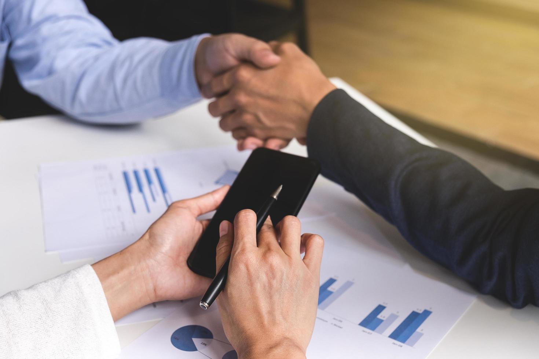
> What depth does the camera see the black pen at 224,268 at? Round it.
70 cm
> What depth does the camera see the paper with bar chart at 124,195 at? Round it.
89 cm
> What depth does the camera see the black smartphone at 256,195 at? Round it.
80 cm
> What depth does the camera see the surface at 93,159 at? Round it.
97 cm
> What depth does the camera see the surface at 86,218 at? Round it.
86 cm
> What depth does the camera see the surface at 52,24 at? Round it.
107 cm
